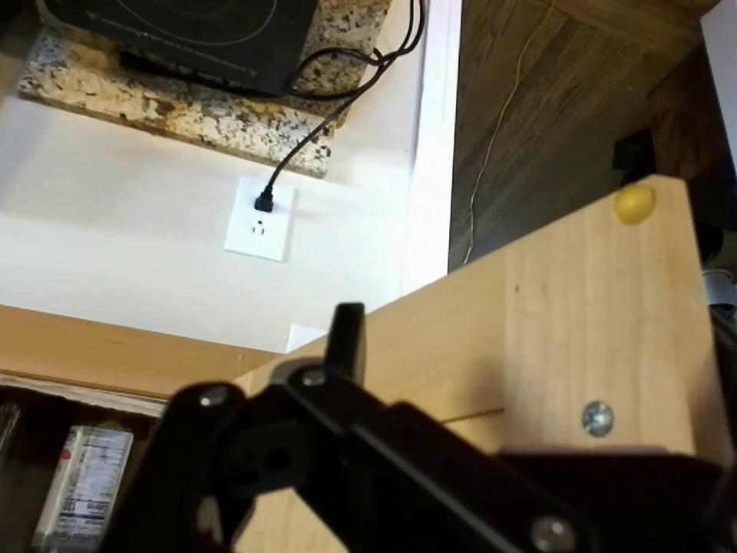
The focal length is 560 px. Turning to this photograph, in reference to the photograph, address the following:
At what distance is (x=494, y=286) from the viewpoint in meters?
0.187

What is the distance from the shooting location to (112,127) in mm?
815

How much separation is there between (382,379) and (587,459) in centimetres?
13.7

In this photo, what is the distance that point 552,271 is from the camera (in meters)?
0.168

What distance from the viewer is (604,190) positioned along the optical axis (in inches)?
100.68

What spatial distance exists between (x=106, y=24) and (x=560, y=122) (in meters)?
1.862

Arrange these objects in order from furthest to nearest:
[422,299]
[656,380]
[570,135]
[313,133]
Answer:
[570,135]
[313,133]
[422,299]
[656,380]

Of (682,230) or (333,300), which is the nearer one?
(682,230)

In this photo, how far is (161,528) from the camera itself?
0.079 m

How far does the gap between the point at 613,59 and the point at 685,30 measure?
23.0 centimetres

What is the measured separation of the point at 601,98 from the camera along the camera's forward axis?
2.062 meters

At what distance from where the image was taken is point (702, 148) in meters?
1.682

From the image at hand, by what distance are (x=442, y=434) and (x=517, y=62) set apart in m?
2.085

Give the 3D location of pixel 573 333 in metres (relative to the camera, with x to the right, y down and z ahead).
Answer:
(0.057, 0.016, 0.154)

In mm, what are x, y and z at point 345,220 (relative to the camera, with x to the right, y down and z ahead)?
(-34, -85, 860)

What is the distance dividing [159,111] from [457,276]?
740 millimetres

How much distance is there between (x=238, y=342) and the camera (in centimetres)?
74.6

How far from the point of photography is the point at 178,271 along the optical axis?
29.94 inches

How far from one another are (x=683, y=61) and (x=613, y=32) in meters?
0.285

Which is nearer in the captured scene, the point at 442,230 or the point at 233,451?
the point at 233,451

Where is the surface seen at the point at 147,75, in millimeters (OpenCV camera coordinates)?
(-316, -289, 842)

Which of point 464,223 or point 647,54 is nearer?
point 647,54

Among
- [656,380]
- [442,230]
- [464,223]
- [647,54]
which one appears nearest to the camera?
[656,380]
